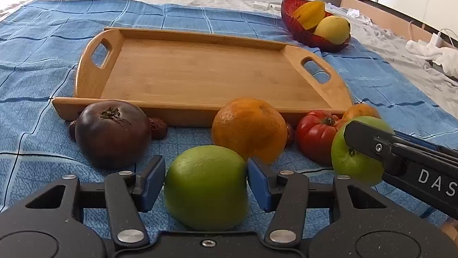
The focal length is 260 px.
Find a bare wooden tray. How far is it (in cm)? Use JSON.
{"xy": [209, 73], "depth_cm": 37.0}
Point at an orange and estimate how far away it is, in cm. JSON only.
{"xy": [249, 128], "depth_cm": 20.5}
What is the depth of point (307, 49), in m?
0.580
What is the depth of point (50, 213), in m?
0.063
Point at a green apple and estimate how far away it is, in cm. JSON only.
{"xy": [205, 186], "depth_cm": 12.8}
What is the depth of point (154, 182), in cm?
11.4
